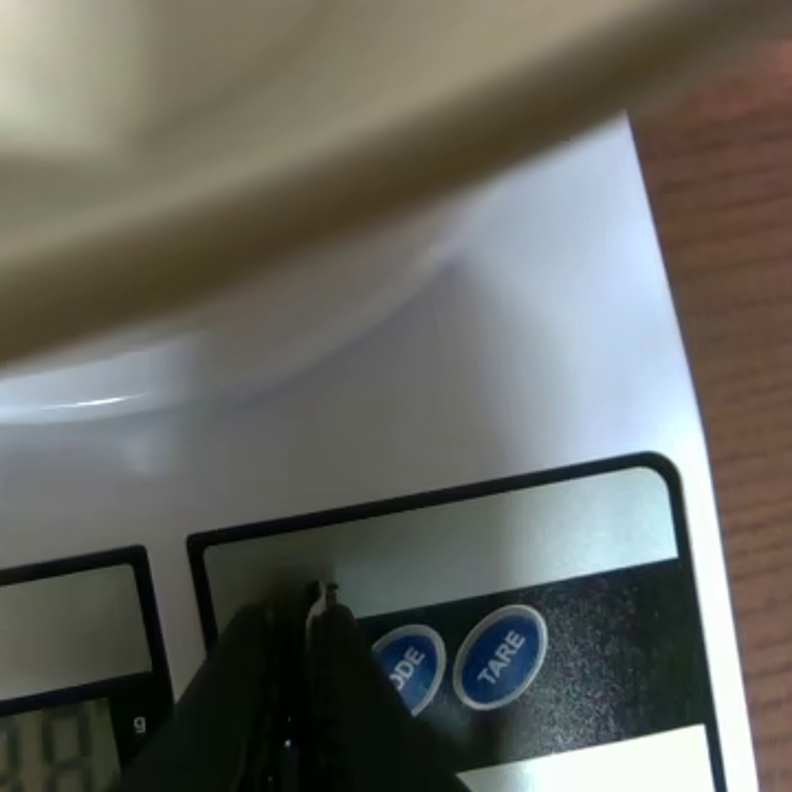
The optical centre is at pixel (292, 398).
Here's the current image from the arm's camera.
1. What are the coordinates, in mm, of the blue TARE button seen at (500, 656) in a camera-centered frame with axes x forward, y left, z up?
(97, -28, -36)
